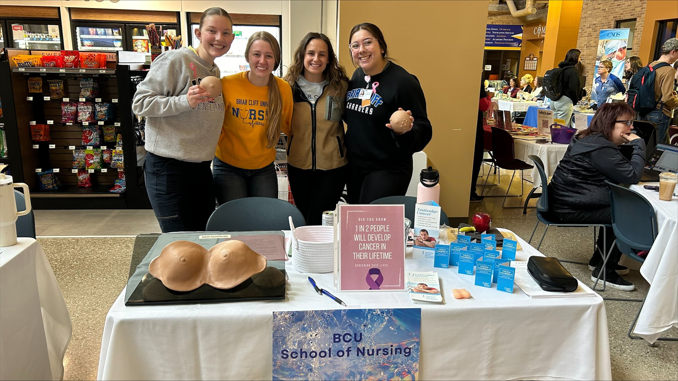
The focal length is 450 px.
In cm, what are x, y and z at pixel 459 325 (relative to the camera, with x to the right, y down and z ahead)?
(37, 41, 137)

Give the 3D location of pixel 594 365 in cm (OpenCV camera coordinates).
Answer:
(81, 56, 142)

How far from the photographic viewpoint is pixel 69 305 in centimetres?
276

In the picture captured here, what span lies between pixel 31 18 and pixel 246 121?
25.8 ft

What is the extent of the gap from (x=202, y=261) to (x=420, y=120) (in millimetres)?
1562

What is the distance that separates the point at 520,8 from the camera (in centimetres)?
1692

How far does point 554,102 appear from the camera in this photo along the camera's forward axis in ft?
22.9

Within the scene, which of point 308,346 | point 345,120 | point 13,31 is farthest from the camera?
point 13,31

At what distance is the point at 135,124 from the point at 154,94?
2.80 meters

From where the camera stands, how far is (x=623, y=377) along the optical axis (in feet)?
7.25

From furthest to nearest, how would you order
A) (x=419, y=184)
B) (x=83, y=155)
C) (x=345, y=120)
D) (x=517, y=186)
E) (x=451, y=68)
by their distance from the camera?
(x=517, y=186), (x=83, y=155), (x=451, y=68), (x=345, y=120), (x=419, y=184)

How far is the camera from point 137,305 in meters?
1.30

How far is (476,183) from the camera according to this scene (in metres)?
6.15

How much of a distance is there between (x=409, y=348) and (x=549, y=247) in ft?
10.3

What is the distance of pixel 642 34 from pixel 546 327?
479 inches

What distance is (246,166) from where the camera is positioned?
2465mm

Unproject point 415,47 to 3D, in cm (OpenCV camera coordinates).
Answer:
(67, -126, 393)

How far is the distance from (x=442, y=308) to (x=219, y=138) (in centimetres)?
160

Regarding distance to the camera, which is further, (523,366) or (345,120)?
(345,120)

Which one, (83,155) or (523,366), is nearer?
(523,366)

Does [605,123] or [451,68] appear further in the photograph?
[451,68]

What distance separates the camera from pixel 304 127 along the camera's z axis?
2.55 meters

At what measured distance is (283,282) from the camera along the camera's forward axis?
4.64 feet
